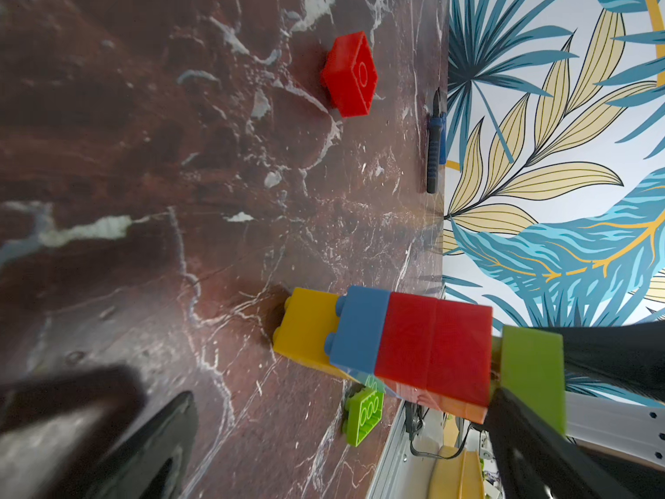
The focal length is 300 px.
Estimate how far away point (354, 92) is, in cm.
17.8
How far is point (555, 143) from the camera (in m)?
0.624
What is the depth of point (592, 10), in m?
0.557
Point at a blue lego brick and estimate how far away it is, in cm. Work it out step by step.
Pixel: (351, 347)
Opposite edges: (339, 325), (381, 334)
Size in the image = sqrt((381 - 339)^2 + (334 - 325)^2) = 43 px
True size ≈ 1.8 cm
Depth = focal length * true size / size in the image = 300 * 1.8 / 43 = 12.6 cm
